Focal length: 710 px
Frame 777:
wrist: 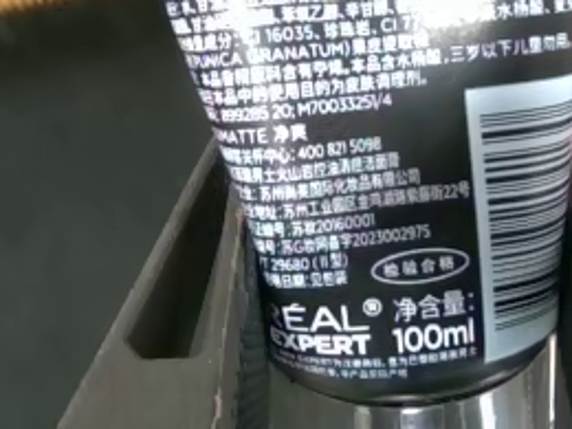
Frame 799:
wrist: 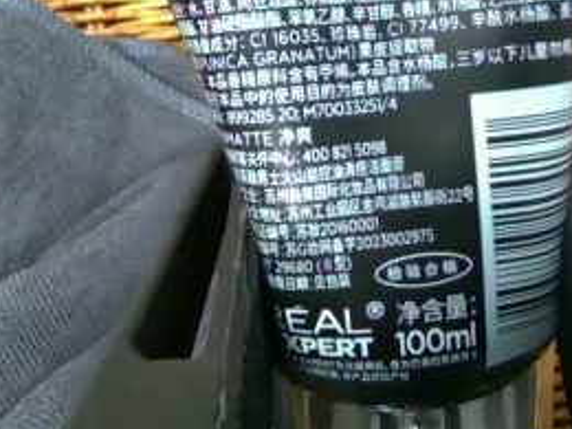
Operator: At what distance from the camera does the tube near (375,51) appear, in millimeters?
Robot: 75 mm
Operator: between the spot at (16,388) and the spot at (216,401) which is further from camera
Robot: the spot at (16,388)
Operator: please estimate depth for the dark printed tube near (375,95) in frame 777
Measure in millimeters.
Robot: 77 mm
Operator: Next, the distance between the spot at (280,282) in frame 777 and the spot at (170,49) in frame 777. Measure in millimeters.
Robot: 141 mm
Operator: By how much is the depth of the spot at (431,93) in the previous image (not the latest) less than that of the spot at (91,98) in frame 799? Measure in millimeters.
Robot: 110 mm
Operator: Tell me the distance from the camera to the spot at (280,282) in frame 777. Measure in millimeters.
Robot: 91 mm
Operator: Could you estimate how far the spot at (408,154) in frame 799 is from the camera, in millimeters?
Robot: 80 mm
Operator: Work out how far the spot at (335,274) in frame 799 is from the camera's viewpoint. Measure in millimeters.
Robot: 87 mm
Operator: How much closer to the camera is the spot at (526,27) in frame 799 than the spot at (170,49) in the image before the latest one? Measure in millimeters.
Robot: 140 mm
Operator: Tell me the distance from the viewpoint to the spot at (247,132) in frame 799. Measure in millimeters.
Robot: 82 mm
